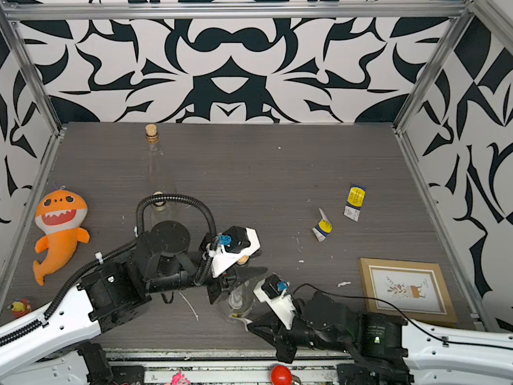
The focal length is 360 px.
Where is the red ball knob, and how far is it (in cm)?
(281, 377), 73.7 cm
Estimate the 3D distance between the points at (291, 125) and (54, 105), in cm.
80.1
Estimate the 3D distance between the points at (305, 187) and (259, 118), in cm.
30.7
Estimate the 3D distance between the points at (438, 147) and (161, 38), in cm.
87.4
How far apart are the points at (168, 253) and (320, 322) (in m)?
0.281
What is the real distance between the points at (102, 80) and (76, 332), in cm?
83.6
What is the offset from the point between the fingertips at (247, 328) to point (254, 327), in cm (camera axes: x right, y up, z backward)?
1.1, 1.2, 1.9
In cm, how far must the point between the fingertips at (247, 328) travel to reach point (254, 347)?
9.7
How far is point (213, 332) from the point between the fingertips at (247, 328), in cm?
12.0
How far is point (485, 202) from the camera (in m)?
0.899
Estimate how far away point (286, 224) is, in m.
1.003
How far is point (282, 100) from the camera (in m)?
1.187
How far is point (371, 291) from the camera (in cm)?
86.7
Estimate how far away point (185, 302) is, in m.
0.867
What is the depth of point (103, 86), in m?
1.143
